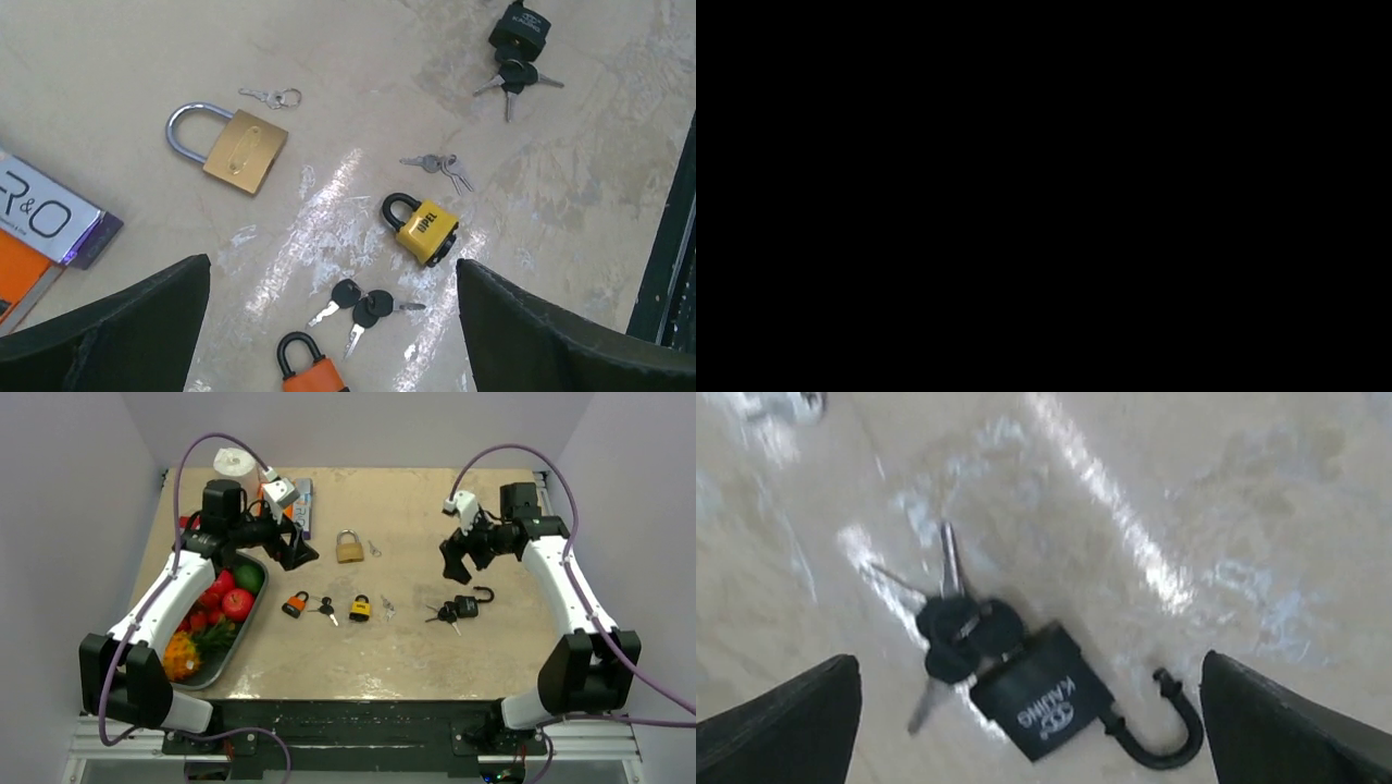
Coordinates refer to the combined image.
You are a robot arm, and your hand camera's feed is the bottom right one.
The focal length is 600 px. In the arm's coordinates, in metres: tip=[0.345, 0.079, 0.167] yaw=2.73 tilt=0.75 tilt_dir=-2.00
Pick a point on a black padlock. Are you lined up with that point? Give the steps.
Black padlock: at (1047, 705)
Where the gripper would land if it went straight down: (1026, 590)
Error right in the image ≈ 0.010 m
Error up in the image ≈ -0.052 m
Image right, in the arm's axes = (cos(yaw), sin(yaw)) = (cos(2.73), sin(2.73)) = (-0.916, 0.400)
Image up, in the arm's axes = (-sin(yaw), cos(yaw)) = (-0.400, -0.916)
Move = error right * image right + error up * image up = 0.010 * (-0.916, 0.400) + (-0.052) * (-0.400, -0.916) = (0.012, 0.052) m
Goal = tip + move = (0.345, 0.079) + (0.012, 0.052) = (0.357, 0.131) m
Length of the move = sqrt(0.012^2 + 0.052^2) = 0.053 m
Lined up (within 0.02 m)? 0.053 >= 0.02, so no
